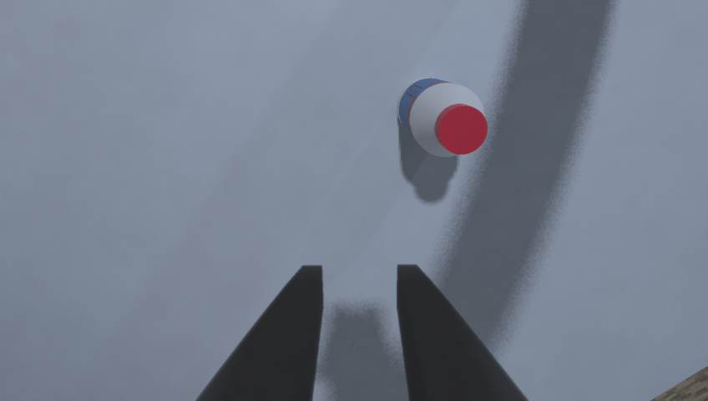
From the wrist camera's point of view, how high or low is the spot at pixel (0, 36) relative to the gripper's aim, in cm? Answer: up by 7.8
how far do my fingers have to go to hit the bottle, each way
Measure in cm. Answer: right by 5.1, up by 2.7, forward by 15.9
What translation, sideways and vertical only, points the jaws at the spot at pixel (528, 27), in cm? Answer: right by 14.4, up by 8.5
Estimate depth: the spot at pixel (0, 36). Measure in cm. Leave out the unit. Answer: 36.6
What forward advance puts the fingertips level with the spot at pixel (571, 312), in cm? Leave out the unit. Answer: 29.3
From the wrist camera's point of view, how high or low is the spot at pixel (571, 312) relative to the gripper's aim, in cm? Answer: down by 19.4
